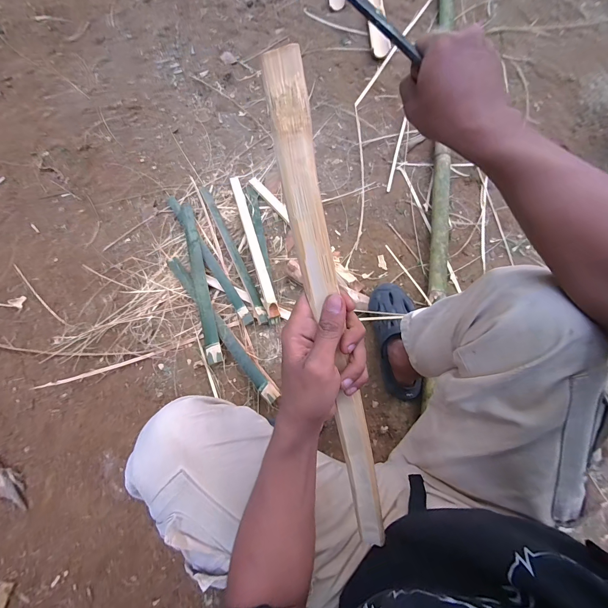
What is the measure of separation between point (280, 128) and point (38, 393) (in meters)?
0.885

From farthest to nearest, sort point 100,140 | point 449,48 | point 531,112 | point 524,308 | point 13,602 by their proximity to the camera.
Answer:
point 531,112 > point 100,140 > point 13,602 > point 524,308 > point 449,48

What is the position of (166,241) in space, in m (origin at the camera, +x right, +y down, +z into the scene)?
(-0.412, -0.189, 0.877)

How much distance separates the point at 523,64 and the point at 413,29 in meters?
0.454

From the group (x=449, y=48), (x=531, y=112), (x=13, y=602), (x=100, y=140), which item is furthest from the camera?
(x=531, y=112)

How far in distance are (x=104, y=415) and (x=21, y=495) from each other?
215mm

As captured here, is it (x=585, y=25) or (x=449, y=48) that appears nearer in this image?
(x=449, y=48)

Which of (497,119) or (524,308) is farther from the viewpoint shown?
(524,308)

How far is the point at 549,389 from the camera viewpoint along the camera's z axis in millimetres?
296

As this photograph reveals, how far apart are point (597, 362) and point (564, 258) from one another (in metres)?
0.108

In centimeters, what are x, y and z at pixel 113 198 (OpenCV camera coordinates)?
(-60.6, -33.8, 93.1)

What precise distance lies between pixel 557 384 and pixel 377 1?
1.602m

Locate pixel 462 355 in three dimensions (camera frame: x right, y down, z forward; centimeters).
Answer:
(19.5, 6.2, 36.5)

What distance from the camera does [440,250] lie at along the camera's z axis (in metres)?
0.813

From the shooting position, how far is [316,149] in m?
1.011

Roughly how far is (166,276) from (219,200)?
0.950 feet

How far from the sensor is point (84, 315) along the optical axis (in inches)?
31.28

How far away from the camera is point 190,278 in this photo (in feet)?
2.702

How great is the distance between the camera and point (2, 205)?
0.888 meters

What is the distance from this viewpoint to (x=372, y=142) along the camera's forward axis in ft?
3.310

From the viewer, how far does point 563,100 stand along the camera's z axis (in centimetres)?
110.2

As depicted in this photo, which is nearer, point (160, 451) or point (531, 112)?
point (160, 451)

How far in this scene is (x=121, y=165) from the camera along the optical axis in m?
0.959
